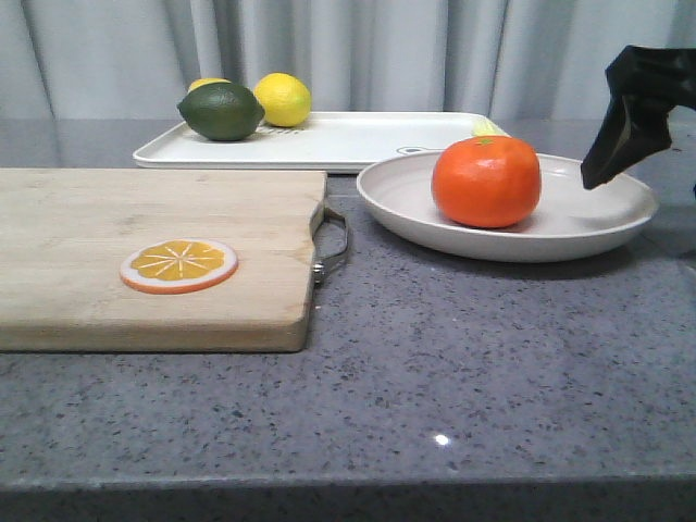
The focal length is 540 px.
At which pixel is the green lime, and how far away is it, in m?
(218, 111), 0.574 m
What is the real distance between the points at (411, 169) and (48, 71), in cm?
58.5
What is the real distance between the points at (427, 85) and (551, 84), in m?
0.207
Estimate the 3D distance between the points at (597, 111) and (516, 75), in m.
0.144
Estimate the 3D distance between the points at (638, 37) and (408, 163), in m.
0.509
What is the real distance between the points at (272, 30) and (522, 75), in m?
0.355
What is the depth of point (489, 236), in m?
0.286
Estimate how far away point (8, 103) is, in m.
0.738
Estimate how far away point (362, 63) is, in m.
0.808
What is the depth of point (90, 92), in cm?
75.5
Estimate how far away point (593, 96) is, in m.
0.783
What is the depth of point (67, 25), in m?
0.732
